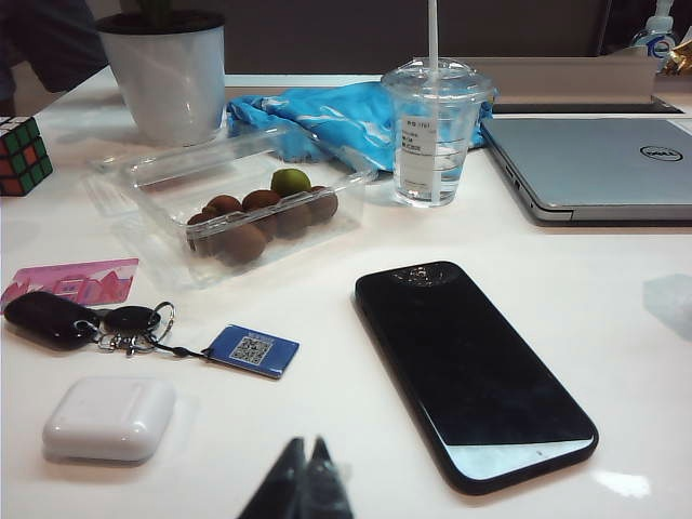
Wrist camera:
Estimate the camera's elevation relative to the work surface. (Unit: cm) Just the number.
21.7
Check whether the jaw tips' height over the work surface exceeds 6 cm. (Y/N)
Y
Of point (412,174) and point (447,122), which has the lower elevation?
point (412,174)
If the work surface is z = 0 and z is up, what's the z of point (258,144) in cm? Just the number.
2.3
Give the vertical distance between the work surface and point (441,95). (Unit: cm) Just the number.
10.5
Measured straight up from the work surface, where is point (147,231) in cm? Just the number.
0.0
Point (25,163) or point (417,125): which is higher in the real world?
point (417,125)
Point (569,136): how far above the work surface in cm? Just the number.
2.1
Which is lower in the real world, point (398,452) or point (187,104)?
point (398,452)
